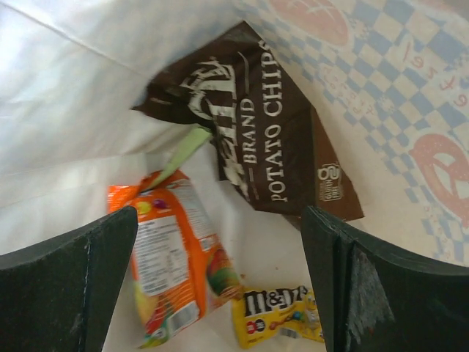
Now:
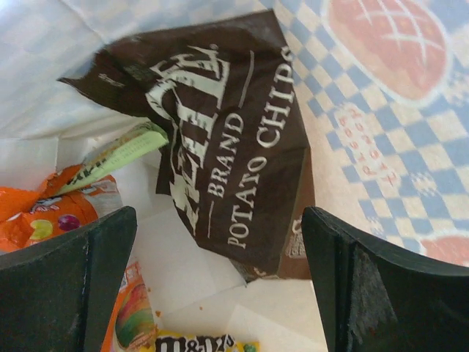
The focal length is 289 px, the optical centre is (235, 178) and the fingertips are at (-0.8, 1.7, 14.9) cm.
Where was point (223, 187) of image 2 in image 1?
[254, 155]
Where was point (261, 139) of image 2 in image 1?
[269, 111]
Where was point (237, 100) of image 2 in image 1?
[243, 89]
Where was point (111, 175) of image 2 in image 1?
[185, 174]
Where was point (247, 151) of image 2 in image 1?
[262, 123]
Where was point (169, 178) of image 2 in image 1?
[222, 164]
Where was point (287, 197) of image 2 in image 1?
[306, 152]
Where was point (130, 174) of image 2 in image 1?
[200, 172]
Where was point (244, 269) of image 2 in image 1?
[295, 221]
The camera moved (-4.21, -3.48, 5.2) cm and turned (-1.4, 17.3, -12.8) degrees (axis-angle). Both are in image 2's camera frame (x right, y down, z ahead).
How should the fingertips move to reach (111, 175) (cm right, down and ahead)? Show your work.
Same point in image 1: (185, 174)
Lens distortion: small
With the camera's turn undone = (185, 174) rotated by (1.4, -17.3, 12.8) degrees = (91, 144)
Disparity in y = 144 - 175 = -31 px
Pixels from centre = 144 - 178 = -34 px
Depth = (focal length · move down - pixels from centre · move ahead) / disparity = (289 · (-3.48) - (-34) · 5.2) / (-31) = (-1005.72 - (-176.8)) / (-31) = -828.92 / (-31) = 26.7 cm
Right of the camera = (x - centre x) · depth / focal length = (111 - 235) · 26.7 / 289 = -11.5 cm
Down from the camera = (y - centre y) · depth / focal length = (175 - 178) · 26.7 / 289 = -0.3 cm
Offset = (right, down, depth) - fingertips = (-11.5, -0.3, 26.7) - (-0.8, 1.7, 14.9) = (-10.7, -2.0, 11.8) cm
Between the fingers? no
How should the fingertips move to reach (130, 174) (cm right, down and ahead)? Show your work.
Same point in image 1: (200, 172)
Lens distortion: small
With the camera's turn undone = (200, 172) rotated by (1.4, -17.3, 12.8) degrees = (109, 145)
Disparity in y = 145 - 174 = -29 px
Pixels from centre = 145 - 178 = -33 px
Depth = (focal length · move down - pixels from centre · move ahead) / disparity = (289 · (-3.48) - (-33) · 5.2) / (-29) = (-1005.72 - (-171.6)) / (-29) = -834.12 / (-29) = 28.8 cm
Right of the camera = (x - centre x) · depth / focal length = (130 - 235) · 28.8 / 289 = -10.5 cm
Down from the camera = (y - centre y) · depth / focal length = (174 - 178) · 28.8 / 289 = -0.4 cm
Offset = (right, down, depth) - fingertips = (-10.5, -0.4, 28.8) - (-0.8, 1.7, 14.9) = (-9.7, -2.1, 13.9) cm
Between the fingers? no
